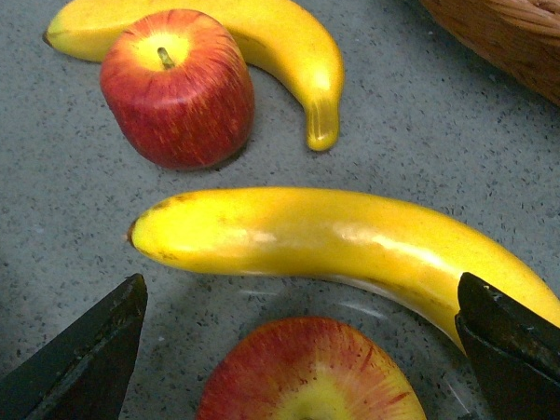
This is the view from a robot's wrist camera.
The banana at pixel (279, 37) relative to the end effector axis, up/down, as seen from the wrist camera? Tell me briefly.
Answer: Go 4.6 centimetres up.
Tell me if the apple basket at pixel (502, 15) is further right than the fingers. Return a boolean.
Answer: true
Up or down, in the image from the gripper's camera, to point the fingers at the apple basket at pixel (502, 15)? Tell me briefly.
Answer: Up, in the camera frame.
How much more forward travel do the fingers need to be level with the apple basket at pixel (502, 15)? Tell me briefly.
Answer: 11.0 centimetres along the approach axis.
